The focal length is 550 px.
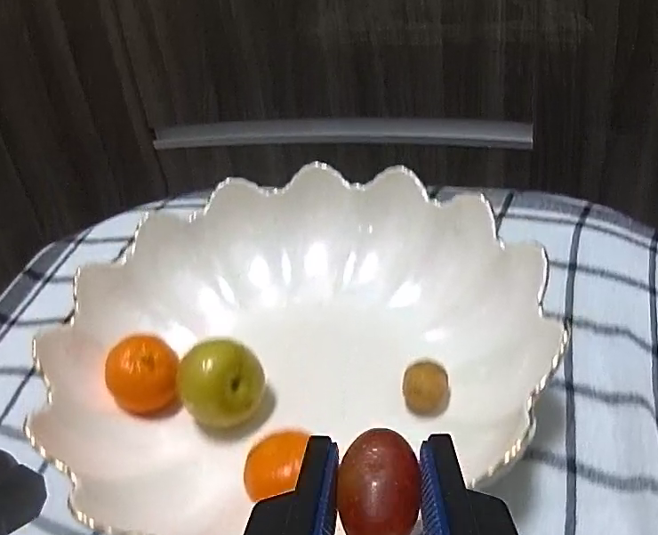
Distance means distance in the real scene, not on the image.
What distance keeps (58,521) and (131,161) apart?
2.425 ft

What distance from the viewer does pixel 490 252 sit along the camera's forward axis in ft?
1.02

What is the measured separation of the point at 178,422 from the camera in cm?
30.2

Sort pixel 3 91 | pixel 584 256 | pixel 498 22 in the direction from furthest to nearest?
pixel 3 91 → pixel 498 22 → pixel 584 256

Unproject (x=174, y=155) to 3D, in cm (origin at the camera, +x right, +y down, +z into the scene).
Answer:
(-25.5, -18.5, 86.5)

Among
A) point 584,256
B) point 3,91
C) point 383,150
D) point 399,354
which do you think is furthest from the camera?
point 3,91

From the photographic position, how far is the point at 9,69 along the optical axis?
0.83 metres

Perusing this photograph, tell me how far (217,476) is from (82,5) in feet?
2.51

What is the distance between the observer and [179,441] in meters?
0.29

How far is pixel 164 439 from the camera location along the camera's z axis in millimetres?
293

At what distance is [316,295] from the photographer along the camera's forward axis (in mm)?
375

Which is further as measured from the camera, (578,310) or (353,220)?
(353,220)

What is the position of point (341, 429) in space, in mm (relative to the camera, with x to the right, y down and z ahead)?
(6, 86, 284)

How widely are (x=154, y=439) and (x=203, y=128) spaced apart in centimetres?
62.0

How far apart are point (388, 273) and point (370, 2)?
43.0cm

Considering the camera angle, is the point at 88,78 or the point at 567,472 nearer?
the point at 567,472

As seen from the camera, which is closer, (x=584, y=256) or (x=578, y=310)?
(x=578, y=310)

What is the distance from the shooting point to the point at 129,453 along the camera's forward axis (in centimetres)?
27.6

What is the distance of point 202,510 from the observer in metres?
0.25

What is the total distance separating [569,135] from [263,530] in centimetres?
69.5

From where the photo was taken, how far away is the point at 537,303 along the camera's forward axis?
0.863 feet

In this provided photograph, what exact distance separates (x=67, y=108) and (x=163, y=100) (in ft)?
0.69

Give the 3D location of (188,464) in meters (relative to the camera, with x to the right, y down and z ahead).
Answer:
(-0.079, 0.105, 0.279)
